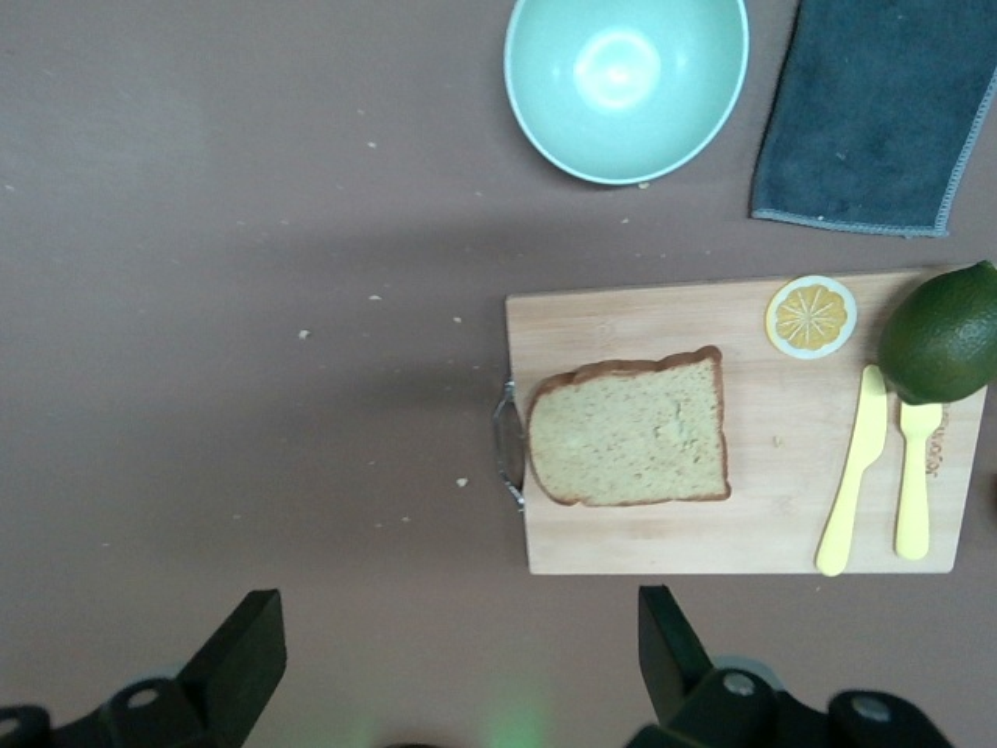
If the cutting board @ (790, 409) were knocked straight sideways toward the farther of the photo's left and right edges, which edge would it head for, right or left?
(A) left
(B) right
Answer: A
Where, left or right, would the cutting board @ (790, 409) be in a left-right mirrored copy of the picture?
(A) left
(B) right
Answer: A
